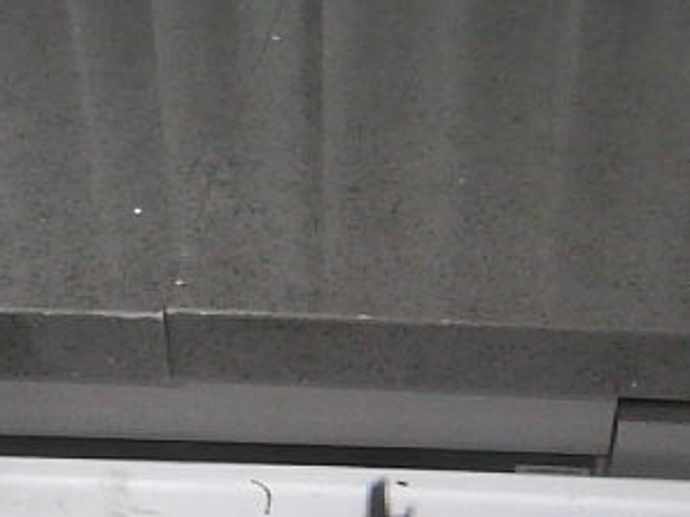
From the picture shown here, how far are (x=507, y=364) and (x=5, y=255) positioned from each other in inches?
10.35

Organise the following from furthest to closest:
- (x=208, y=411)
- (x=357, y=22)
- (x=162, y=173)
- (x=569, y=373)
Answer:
(x=357, y=22), (x=162, y=173), (x=208, y=411), (x=569, y=373)

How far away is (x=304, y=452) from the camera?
60.3cm

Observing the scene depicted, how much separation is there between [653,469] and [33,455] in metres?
0.324

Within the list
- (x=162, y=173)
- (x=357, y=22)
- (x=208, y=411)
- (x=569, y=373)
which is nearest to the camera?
(x=569, y=373)

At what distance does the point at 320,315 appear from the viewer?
54.6cm

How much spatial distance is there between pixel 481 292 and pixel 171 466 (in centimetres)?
18.4

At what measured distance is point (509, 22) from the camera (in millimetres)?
974

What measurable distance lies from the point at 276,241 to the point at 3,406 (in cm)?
16.5

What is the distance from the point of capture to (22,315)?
1.795 ft

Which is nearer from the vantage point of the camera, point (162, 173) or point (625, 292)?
point (625, 292)

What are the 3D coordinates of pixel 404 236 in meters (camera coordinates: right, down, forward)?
(0.032, -0.012, 0.622)

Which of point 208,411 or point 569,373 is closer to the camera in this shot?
point 569,373

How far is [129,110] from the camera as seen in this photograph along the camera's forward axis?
2.550 feet

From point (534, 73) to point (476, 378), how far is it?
1.216 ft

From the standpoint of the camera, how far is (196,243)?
60.9cm

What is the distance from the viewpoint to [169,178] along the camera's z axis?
0.683m

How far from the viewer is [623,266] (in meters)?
0.594

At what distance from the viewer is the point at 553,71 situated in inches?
34.11

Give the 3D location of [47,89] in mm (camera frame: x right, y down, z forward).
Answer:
(-208, -118, 810)

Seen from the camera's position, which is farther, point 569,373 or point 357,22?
point 357,22

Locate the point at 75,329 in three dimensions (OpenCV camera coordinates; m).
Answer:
(-0.129, 0.034, 0.549)

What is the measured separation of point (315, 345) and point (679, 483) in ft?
0.663
